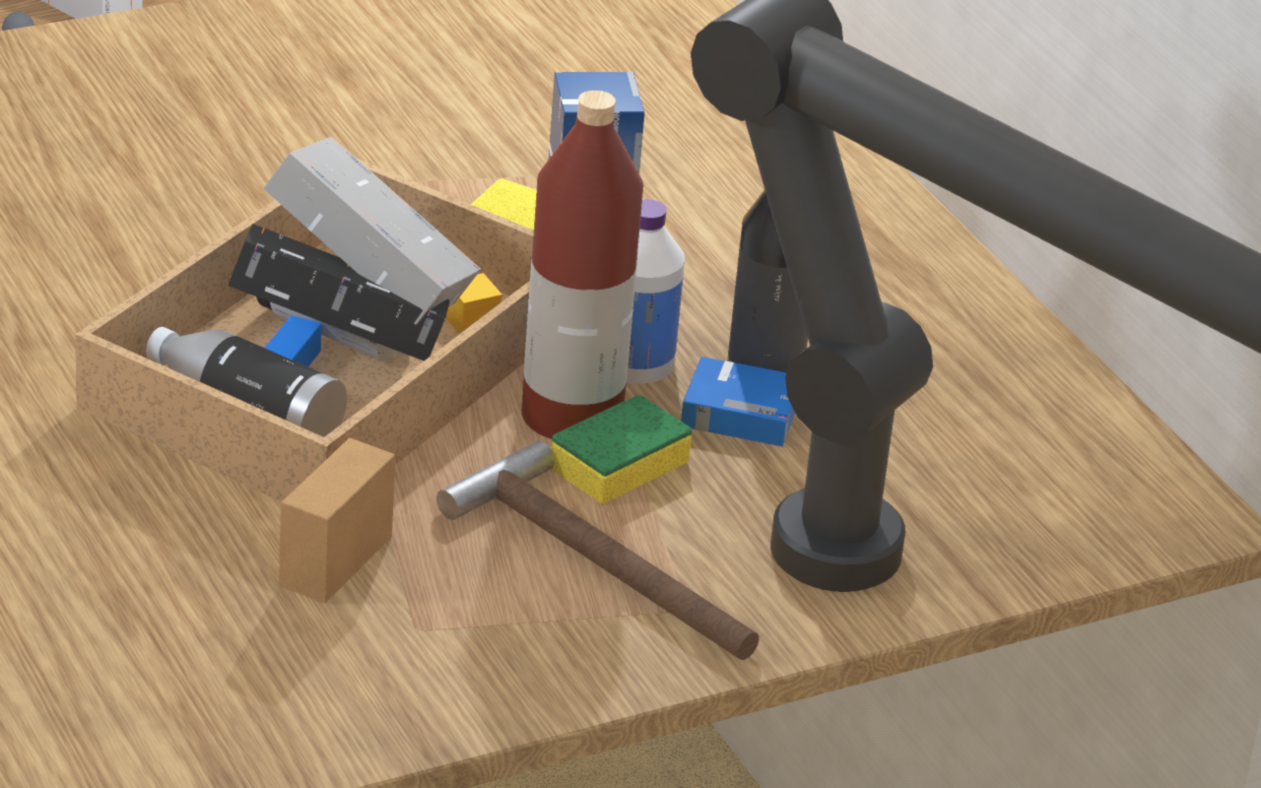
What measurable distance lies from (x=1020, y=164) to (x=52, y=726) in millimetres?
836

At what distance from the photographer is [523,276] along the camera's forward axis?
3247mm

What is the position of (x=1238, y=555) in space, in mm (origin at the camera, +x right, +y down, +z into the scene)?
(507, 134, 3030)

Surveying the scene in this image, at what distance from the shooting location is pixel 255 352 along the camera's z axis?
3.05 m

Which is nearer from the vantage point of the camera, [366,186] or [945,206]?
[366,186]

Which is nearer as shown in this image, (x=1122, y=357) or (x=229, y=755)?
(x=229, y=755)

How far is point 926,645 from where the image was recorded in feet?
9.54

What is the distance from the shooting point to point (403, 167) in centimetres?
344.4

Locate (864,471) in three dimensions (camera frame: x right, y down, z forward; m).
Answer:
(0.187, 0.062, 2.906)

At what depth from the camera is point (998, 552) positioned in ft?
9.87

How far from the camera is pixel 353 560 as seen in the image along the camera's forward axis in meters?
2.91

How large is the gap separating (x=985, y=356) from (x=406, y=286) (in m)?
0.54

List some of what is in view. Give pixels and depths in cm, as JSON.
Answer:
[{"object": "box", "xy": [738, 402], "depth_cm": 311.3}]

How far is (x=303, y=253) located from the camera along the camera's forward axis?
3082 mm

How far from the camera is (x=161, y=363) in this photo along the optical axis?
309.8 centimetres

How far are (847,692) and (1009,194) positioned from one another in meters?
1.28

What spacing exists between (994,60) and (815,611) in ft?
2.13

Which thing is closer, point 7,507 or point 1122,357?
point 7,507
